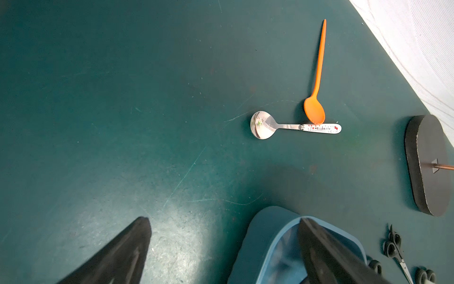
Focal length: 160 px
The gripper is lined up with the orange plastic spoon seen at (x=314, y=110) once it moves 141 mm right and 11 mm up.
The gripper is lined up with the steel spoon seen at (x=264, y=124) once it moves 52 mm right and 7 mm up.
In camera coordinates, the orange plastic spoon seen at (x=314, y=110) has a depth of 250 mm.
